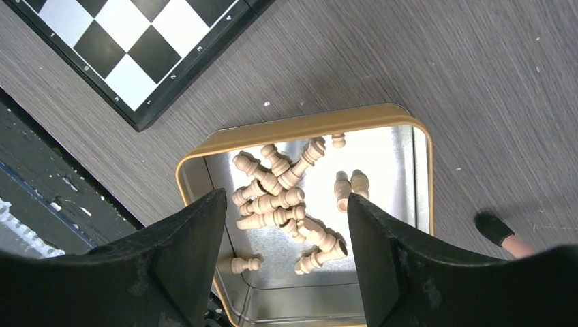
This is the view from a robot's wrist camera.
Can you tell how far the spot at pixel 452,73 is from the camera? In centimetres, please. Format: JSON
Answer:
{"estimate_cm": 22}
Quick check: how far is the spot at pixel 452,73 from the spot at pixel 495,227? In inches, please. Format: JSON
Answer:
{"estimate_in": 5}
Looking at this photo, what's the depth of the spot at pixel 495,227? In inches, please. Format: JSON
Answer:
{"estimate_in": 10}
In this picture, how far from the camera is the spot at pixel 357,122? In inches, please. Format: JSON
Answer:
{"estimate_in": 8}
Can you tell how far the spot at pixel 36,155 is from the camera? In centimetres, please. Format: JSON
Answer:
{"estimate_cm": 29}
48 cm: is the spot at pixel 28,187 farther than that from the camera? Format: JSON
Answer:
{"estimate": false}
